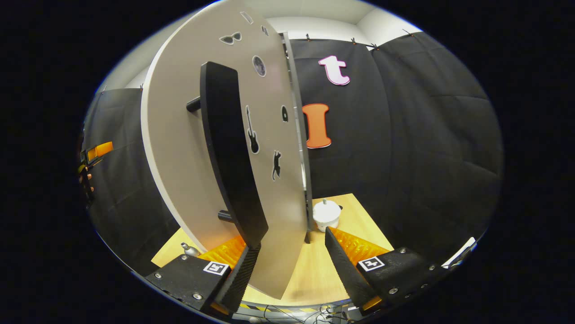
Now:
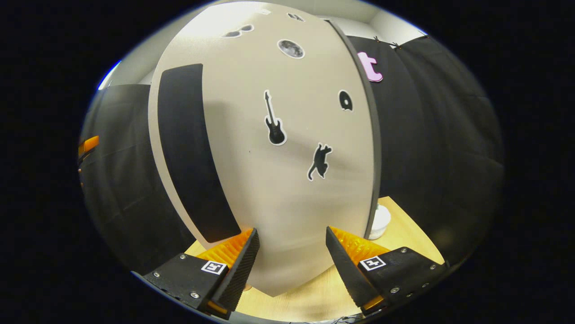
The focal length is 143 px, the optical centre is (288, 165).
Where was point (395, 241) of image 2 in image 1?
hidden
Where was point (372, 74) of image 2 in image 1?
[339, 78]
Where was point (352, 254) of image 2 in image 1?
on the gripper
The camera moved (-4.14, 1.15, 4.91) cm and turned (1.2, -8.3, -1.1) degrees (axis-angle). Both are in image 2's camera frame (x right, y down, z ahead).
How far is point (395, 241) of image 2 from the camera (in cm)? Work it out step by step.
In image 1: hidden, so can't triangulate
Depth by eye ≈ 15.2 cm
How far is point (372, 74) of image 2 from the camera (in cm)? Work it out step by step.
In image 1: (339, 78)
Lens distortion: too large to triangulate
Depth by eye ≈ 35.4 cm
